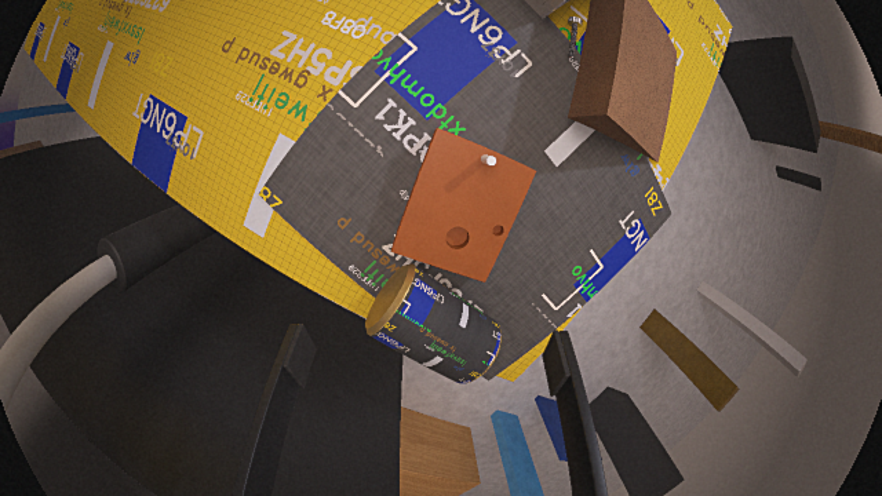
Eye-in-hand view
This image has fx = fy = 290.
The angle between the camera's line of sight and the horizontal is 69°.
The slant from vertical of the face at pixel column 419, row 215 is 90°.
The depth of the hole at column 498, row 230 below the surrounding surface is 0.8 cm.
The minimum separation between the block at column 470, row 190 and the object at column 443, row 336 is 0.5 cm.
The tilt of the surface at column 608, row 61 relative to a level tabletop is 90°.
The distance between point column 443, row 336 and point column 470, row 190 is 12.0 cm.
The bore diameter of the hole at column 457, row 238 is 2.0 cm.
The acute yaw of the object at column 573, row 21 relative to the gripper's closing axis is 81°.
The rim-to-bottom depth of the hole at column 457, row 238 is 0.9 cm.
